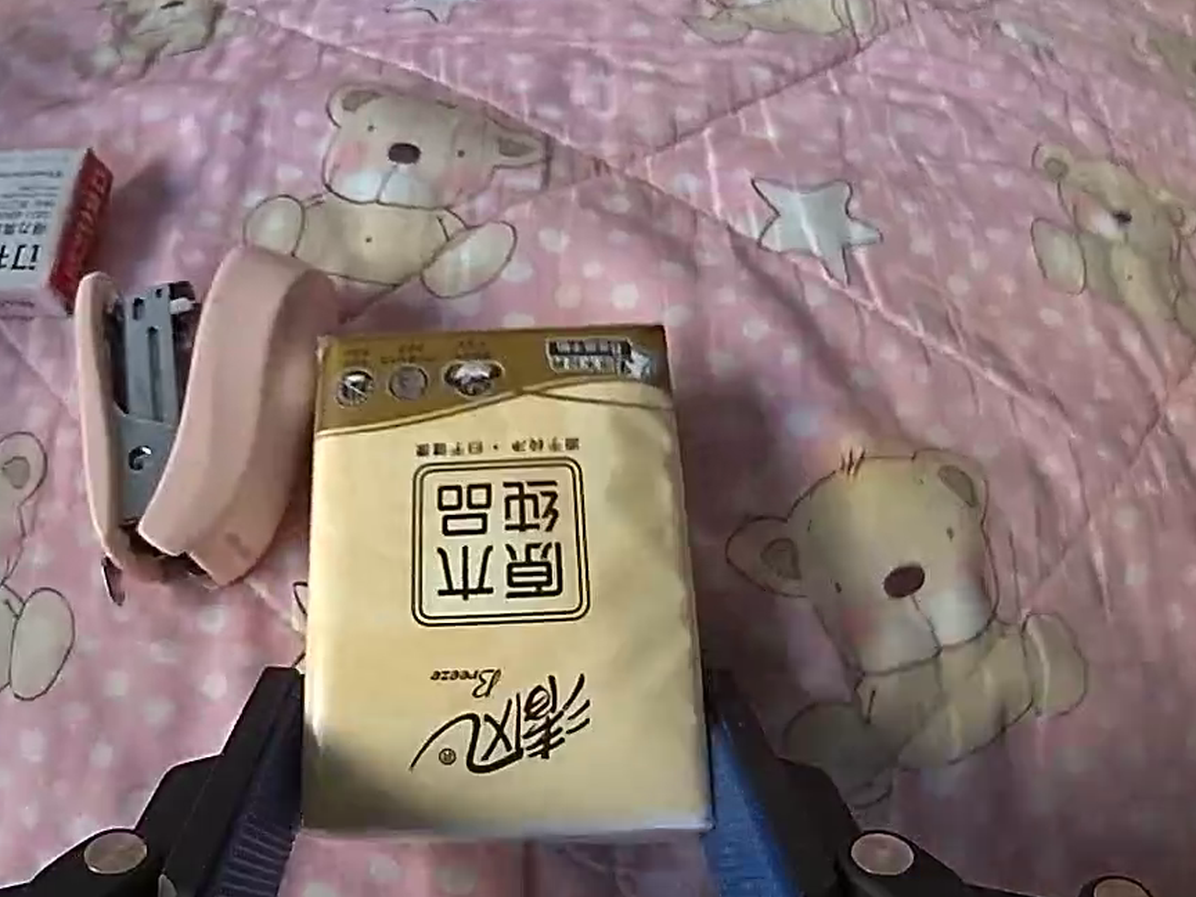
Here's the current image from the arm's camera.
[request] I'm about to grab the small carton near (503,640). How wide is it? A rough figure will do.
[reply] Approximately 5 centimeters.
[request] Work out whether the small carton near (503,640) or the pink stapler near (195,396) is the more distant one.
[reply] The pink stapler, I'd say.
